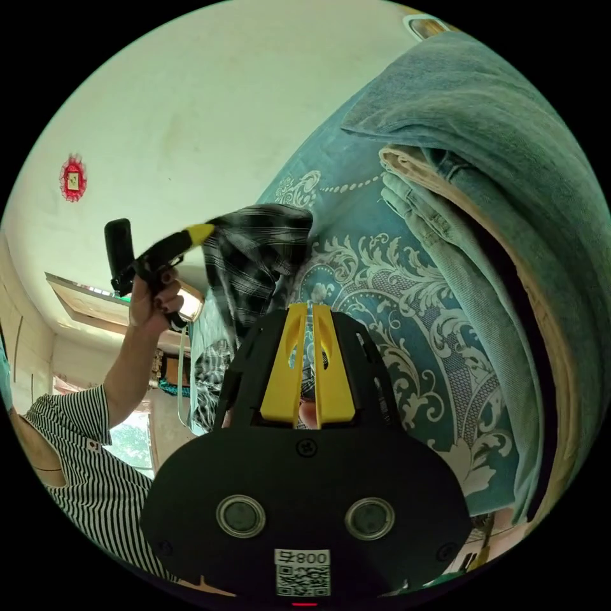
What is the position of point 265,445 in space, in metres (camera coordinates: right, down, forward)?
(-0.013, 0.040, 0.045)

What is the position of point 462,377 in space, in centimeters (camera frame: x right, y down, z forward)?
(12.1, 5.0, 10.4)

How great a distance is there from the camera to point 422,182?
9.0 centimetres

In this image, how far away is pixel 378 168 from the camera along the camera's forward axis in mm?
205

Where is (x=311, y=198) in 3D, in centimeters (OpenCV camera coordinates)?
(0.7, -23.5, 32.5)

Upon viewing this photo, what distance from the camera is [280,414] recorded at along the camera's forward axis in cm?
6.0

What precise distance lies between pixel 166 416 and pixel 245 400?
357.0cm

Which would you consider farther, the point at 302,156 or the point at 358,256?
the point at 302,156

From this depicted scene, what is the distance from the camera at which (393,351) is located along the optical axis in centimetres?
15.6

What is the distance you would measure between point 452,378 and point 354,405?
0.109 m

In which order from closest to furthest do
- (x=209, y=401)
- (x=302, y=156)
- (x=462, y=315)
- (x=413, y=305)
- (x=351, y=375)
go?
(x=351, y=375), (x=462, y=315), (x=413, y=305), (x=302, y=156), (x=209, y=401)

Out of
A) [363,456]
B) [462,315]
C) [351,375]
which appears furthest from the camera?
[462,315]

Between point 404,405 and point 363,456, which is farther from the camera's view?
point 404,405

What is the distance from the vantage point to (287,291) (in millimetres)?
312

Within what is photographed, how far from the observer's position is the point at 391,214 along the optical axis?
18.1 centimetres

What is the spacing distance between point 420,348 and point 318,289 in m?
0.156

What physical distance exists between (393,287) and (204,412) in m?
0.822

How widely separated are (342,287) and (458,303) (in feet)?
0.437

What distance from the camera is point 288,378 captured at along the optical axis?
0.072 m

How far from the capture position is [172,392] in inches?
87.31

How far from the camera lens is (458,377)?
0.348ft

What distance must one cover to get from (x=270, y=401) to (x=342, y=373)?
32 mm

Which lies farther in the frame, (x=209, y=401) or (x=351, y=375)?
(x=209, y=401)
